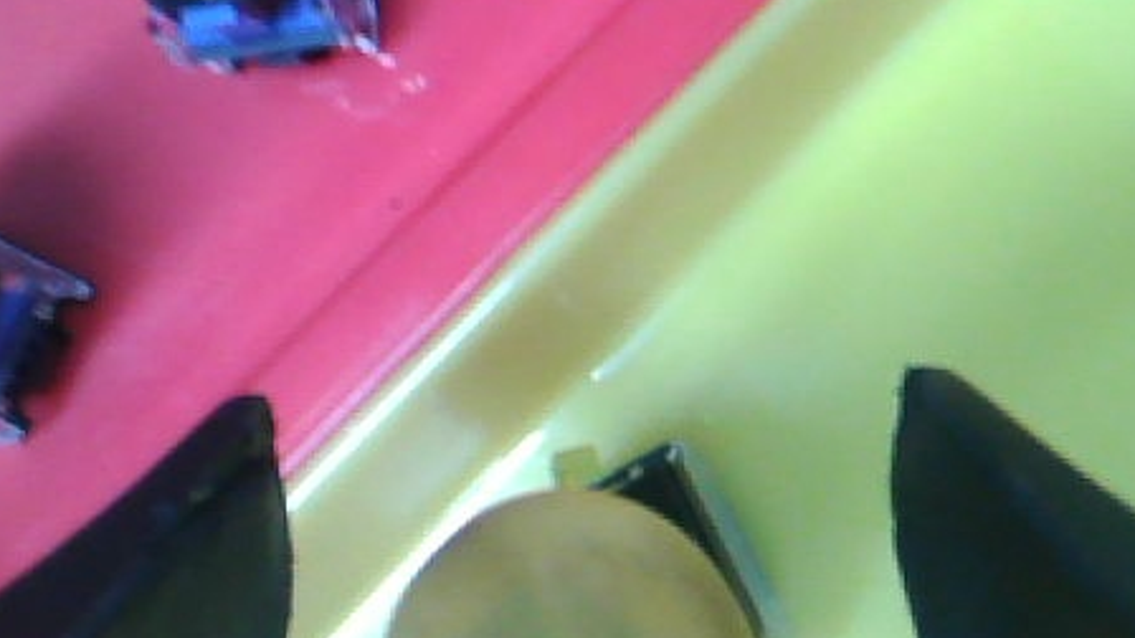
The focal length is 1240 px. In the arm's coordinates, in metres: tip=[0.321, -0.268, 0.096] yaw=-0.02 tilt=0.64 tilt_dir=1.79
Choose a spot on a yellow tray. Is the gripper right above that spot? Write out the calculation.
Yellow tray: pixel (1052, 135)
Spot straight below the gripper: (626, 479)
Gap right in the image ≈ 0.058 m
Gap up in the image ≈ 0.050 m
Image right, in the arm's axes = (cos(yaw), sin(yaw)) = (cos(-0.02), sin(-0.02)) = (1.000, -0.020)
Image up, in the arm's axes = (-sin(yaw), cos(yaw)) = (0.020, 1.000)
Move = gap right × image right + gap up × image up = 0.058 × (1.000, -0.020) + 0.050 × (0.020, 1.000) = (0.059, 0.049) m
New position = tip + move = (0.321, -0.268) + (0.059, 0.049) = (0.380, -0.219) m
Length of the move = √(0.059² + 0.049²) = 0.077 m
Lined up (within 0.02 m)? 0.077 ≥ 0.02, so no
